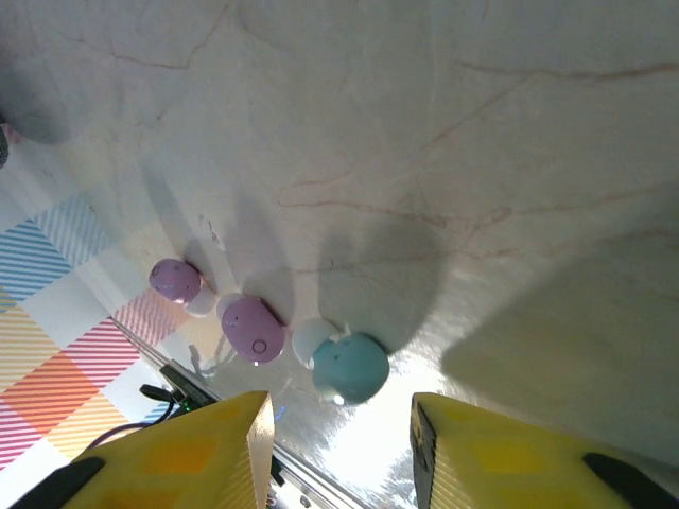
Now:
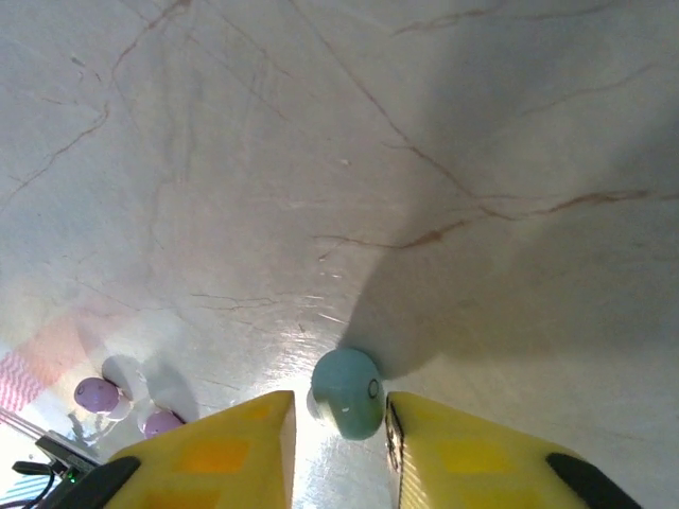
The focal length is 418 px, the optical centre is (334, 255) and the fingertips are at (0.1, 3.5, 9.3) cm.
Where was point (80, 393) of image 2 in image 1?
[154, 275]
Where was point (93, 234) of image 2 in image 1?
out of view
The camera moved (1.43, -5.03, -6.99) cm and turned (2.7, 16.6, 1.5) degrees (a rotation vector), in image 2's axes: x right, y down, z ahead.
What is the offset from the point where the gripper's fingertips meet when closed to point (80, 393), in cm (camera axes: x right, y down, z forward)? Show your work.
In image 1: (154, 275)
Lens distortion: small
With the camera's turn undone = (154, 275) rotated by (-2.7, -16.6, -1.5) degrees = (-16, 308)
Parallax in x = -16 - 80 = -96 px
Pixels from centre = -16 - 334 = -350 px
Depth = (focal length × move right - pixels from centre × move ahead) / parallax = (418 × 1.43 - (-350) × (-6.99)) / (-96) = (597.74 - 2446.5) / (-96) = -1848.76 / (-96) = 19.3 cm
Right of the camera ≈ -11.9 cm
Down from the camera ≈ 6.5 cm
From the fingertips = (right, down, depth) - fingertips = (-11.9, 6.5, 19.3) - (0.1, 3.5, 9.3) = (-12.0, 3.0, 10.0) cm
Between the fingers? no
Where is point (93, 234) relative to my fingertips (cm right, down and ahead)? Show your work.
In image 1: out of view, so can't triangulate
Depth by eye ≈ 12.4 cm
Right of the camera = (x - centre x) × depth / focal length = (93 - 334) × 12.4 / 418 = -7.1 cm
Down from the camera = (y - centre y) × depth / focal length = (234 - 255) × 12.4 / 418 = -0.6 cm
From the fingertips = (right, down, depth) - fingertips = (-7.1, -0.6, 12.4) - (0.1, 3.5, 9.3) = (-7.2, -4.1, 3.1) cm
Between the fingers? no
